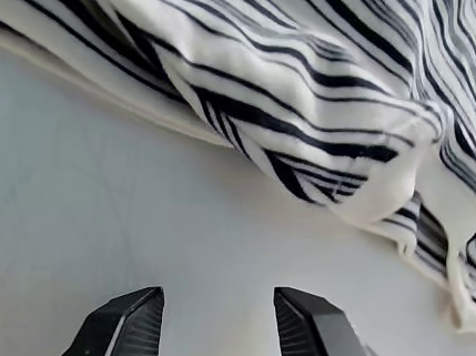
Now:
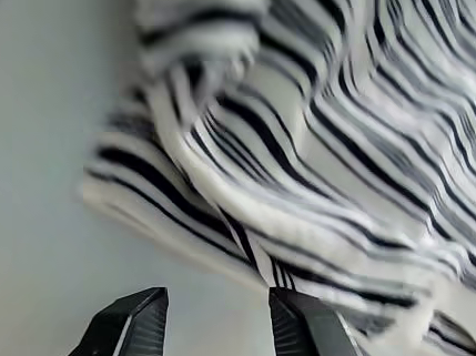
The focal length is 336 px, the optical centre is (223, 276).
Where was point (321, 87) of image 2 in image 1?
out of view
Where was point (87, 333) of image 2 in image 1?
on the gripper
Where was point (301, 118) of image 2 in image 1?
out of view
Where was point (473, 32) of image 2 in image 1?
out of view
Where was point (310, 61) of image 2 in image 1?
out of view
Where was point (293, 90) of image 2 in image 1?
out of view
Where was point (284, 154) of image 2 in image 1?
out of view
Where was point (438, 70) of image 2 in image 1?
out of view
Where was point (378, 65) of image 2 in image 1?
out of view
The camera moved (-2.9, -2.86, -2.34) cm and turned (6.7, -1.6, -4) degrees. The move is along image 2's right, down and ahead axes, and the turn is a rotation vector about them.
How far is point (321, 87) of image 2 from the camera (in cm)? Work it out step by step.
In image 1: out of view, so can't triangulate
Estimated depth ≈ 10.3 cm
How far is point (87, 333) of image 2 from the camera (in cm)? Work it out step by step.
In image 1: it moves with the camera, so can't triangulate
Estimated depth ≈ 7.0 cm
